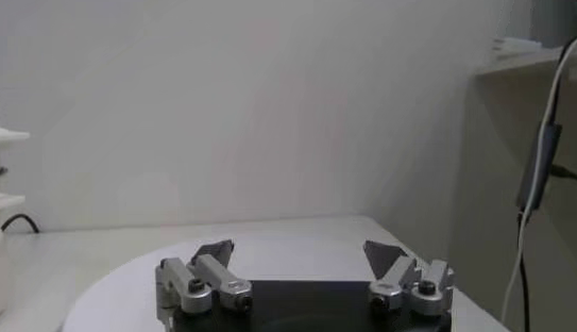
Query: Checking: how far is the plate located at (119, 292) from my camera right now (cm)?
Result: 36.8 centimeters.
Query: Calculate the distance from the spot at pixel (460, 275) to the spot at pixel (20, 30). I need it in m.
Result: 0.996 meters.
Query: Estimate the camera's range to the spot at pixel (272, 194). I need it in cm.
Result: 69.0 centimeters.
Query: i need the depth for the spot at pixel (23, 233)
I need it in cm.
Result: 63.2 centimeters.
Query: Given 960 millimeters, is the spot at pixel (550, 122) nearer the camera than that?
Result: Yes.
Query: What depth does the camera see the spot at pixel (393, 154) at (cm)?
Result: 71.6 centimeters.
